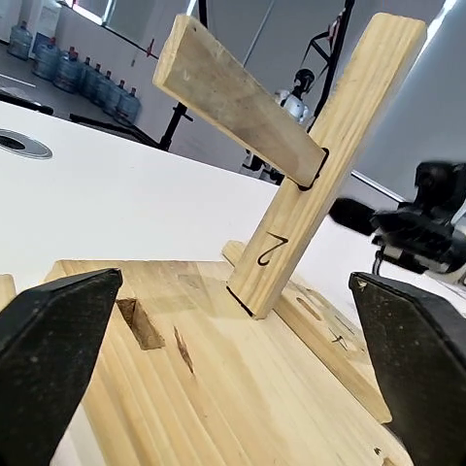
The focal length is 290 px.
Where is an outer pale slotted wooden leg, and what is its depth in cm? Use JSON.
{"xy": [392, 39], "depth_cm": 18.0}
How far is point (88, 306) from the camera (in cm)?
7.8
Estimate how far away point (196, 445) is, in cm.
11.5
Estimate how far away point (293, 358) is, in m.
0.193
